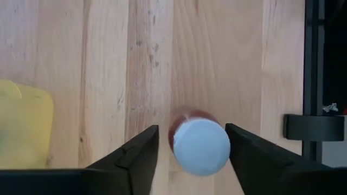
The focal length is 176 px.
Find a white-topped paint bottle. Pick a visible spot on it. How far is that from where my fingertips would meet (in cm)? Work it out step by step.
Where the fingertips would meet: at (191, 129), depth ≈ 11.0 cm
White-topped paint bottle: at (200, 146), depth ≈ 8.9 cm
Forward = object depth - fingertip depth = 8.9 - 11.0 = -2.1 cm
Right of the fingertips ≈ 0.3 cm
Down from the fingertips ≈ 0.5 cm
Distance = √(forward² + right² + down²) = √((-2.1)² + 0.3² + 0.5²) = 2.2 cm
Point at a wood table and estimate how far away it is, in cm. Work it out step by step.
Location: (109, 65)
Edge pixels: (53, 97), (302, 97)
Apparent span = 302 - 53 = 249 px
Real span ≈ 26.6 cm
Depth = focal length · real span / apparent span = 176 · 26.6 / 249 = 18.8 cm
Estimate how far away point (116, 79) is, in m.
0.185
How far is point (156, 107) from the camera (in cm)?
18.5
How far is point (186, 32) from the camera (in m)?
0.186
